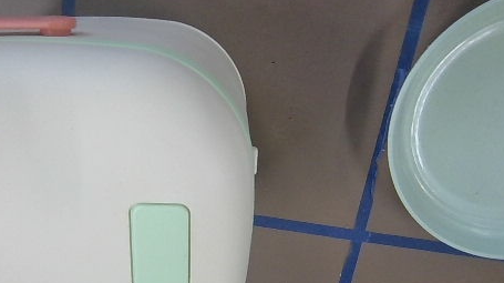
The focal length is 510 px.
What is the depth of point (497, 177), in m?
0.383
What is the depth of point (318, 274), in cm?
43.7
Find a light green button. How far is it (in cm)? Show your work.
Pixel: (158, 225)
Edges: (131, 248), (188, 248)
Apparent size = 188 - 131 = 57 px
Actual size ≈ 2.5 cm
Depth = focal length × actual size / apparent size = 510 × 2.5 / 57 = 22.4 cm
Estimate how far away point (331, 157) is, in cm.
39.7
